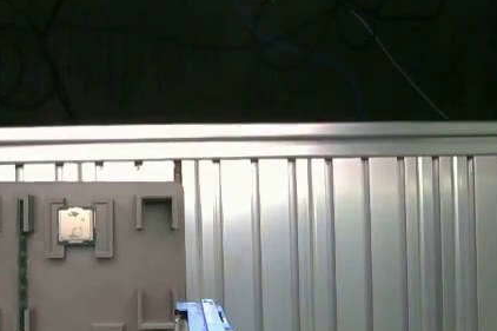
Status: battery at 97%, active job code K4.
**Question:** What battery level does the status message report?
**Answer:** 97%

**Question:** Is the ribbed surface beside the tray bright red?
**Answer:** No, the ribbed surface is silvery grey.

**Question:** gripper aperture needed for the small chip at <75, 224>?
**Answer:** About 3.4cm

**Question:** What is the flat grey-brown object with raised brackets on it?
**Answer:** It is a fixture plate or tray for holding parts.

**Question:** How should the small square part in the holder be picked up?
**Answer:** Gently, by its edges

